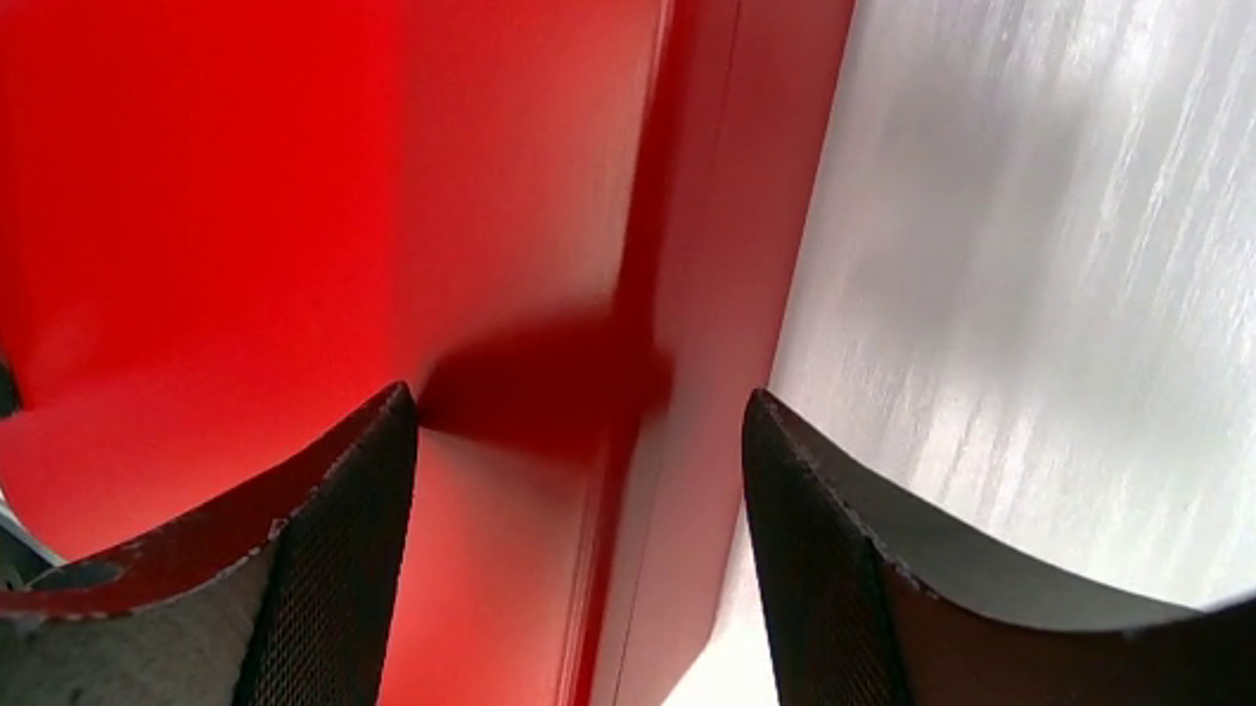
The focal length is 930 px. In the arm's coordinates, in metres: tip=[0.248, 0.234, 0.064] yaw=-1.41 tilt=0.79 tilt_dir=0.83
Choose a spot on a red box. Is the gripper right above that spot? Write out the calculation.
Red box: pixel (342, 91)
Spot straight below the gripper: (578, 409)
Offset right in the image ≈ -0.034 m
Offset up in the image ≈ 0.049 m
Image right, in the arm's axes = (cos(yaw), sin(yaw)) = (cos(-1.41), sin(-1.41)) = (0.160, -0.987)
Image up, in the arm's axes = (-sin(yaw), cos(yaw)) = (0.987, 0.160)
Move = offset right · image right + offset up · image up = -0.034 · (0.160, -0.987) + 0.049 · (0.987, 0.160) = (0.043, 0.041) m
New position = tip + move = (0.248, 0.234) + (0.043, 0.041) = (0.291, 0.275) m
Length of the move = √(0.043² + 0.041²) = 0.059 m
Lined up (within 0.02 m)? 0.059 ≥ 0.02, so no
